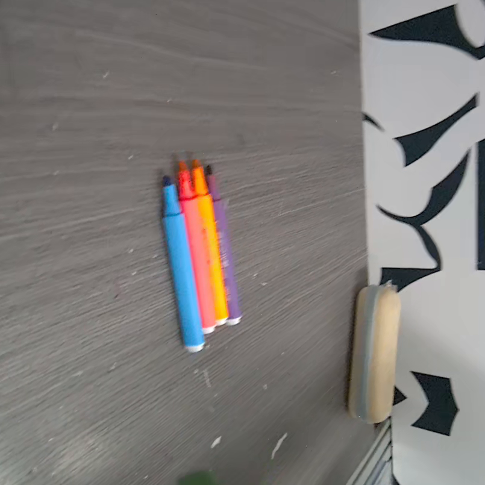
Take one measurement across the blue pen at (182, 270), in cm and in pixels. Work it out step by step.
True size ~ 12.3 cm
Edge pixels: (167, 176), (195, 351)
Apparent size = sqrt((195 - 167)**2 + (351 - 176)**2) = 177 px
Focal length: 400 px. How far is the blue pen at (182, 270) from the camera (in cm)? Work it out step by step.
Distance = focal length * true size / apparent size = 400 * 12.3 / 177 = 27.8 cm
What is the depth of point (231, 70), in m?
0.345
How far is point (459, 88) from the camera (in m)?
0.541
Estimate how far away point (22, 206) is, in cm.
21.8
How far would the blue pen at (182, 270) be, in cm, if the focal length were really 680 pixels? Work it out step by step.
Distance = focal length * true size / apparent size = 680 * 12.3 / 177 = 47.3 cm
